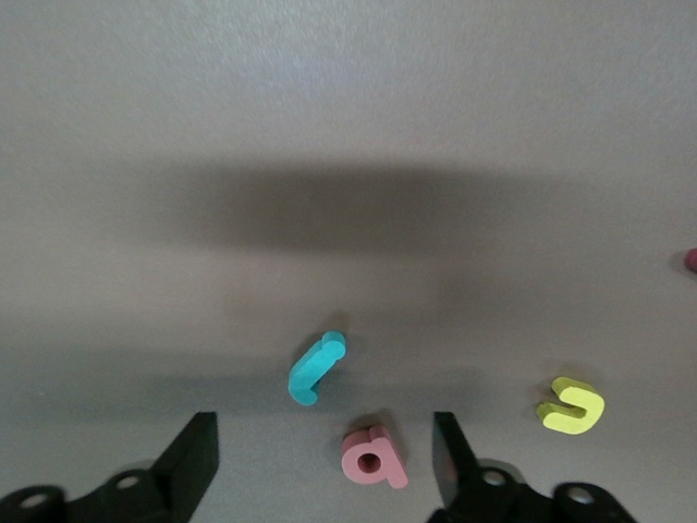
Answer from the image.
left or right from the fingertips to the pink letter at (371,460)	Right
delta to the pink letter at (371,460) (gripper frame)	Right: 19 mm, down: 29 mm, forward: 25 mm
